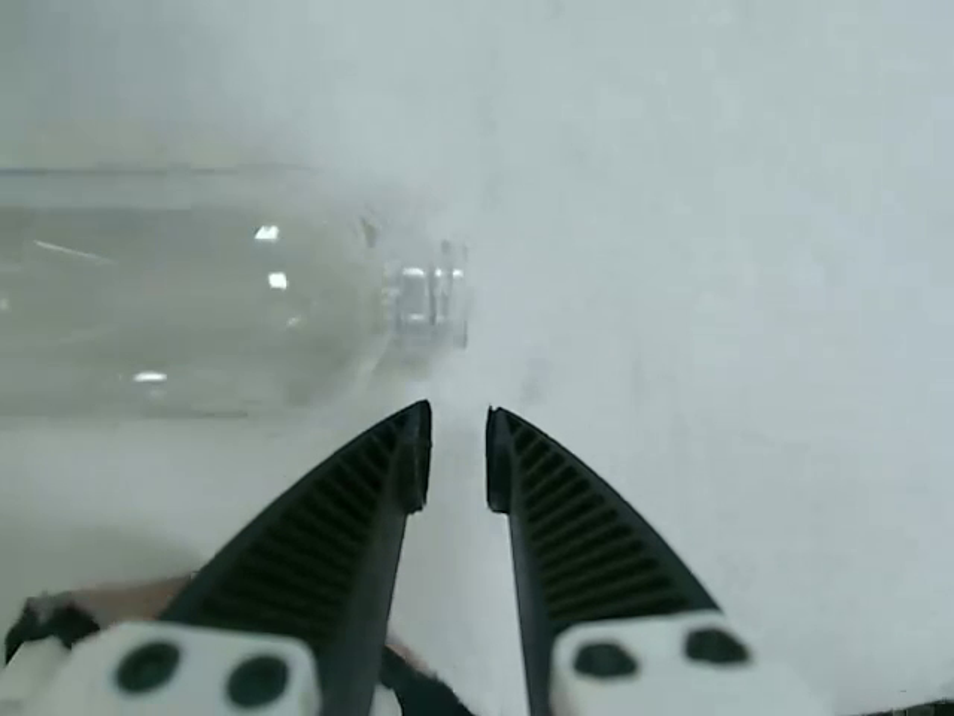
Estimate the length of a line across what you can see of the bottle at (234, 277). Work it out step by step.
Real size: about 5.7 cm
Opposite edges: (234, 172), (234, 415)
Apparent size = 415 - 172 = 243 px
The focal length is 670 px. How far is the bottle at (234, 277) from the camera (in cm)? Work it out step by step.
Distance from the camera = focal length * real size / apparent size = 670 * 5.7 / 243 = 15.7 cm
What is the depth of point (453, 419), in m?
0.16
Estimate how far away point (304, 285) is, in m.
0.15
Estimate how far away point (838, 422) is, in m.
0.17
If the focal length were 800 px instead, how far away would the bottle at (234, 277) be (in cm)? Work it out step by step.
Distance from the camera = focal length * real size / apparent size = 800 * 5.7 / 243 = 18.8 cm
